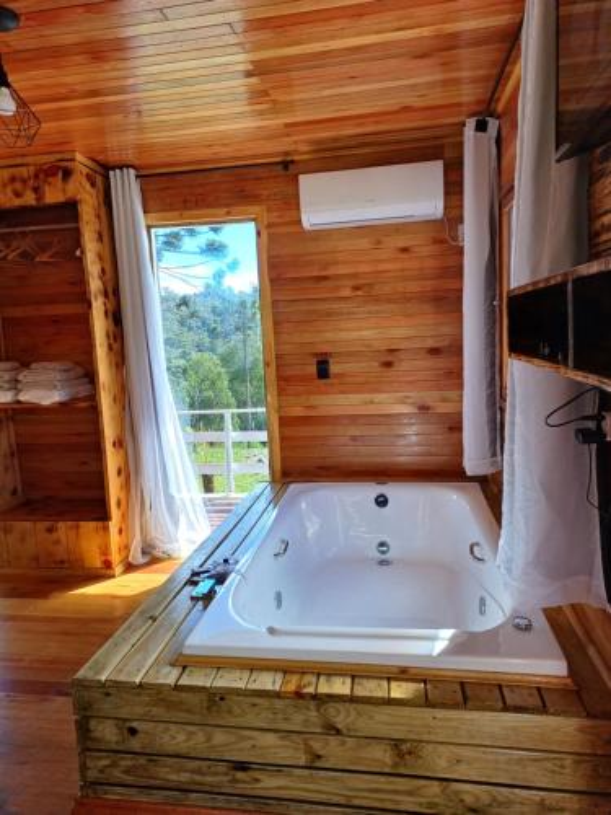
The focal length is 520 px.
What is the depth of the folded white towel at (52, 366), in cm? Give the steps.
Edges: (28, 367), (82, 367)
Real span ≈ 31.9 cm
Span in pixels = 82 - 28 = 54 px
Distance = focal length × real span / span in pixels = 520 × 31.9 / 54 = 307.2 cm
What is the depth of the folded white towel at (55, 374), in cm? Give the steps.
Edges: (19, 374), (85, 371)
Real span ≈ 38.7 cm
Span in pixels = √((85 - 19)² + (374 - 371)²) = 66 px
Distance = focal length × real span / span in pixels = 520 × 38.7 / 66 = 304.9 cm
